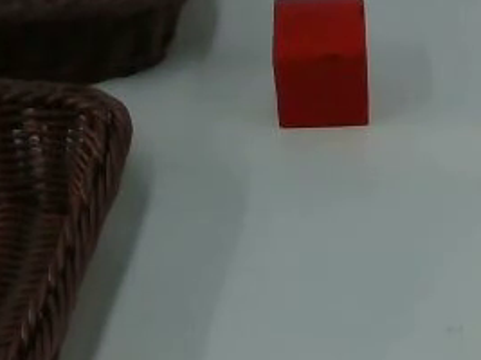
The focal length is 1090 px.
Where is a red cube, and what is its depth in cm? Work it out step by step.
Position in the image: (319, 62)
Edges: (272, 61), (368, 61)
Apparent span = 368 - 272 = 96 px
Physical span ≈ 4.8 cm
Distance from the camera = focal length · physical span / apparent span = 1090 · 4.8 / 96 = 54.5 cm
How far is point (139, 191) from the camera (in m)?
0.568
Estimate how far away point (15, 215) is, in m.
0.541
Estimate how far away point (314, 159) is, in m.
0.577
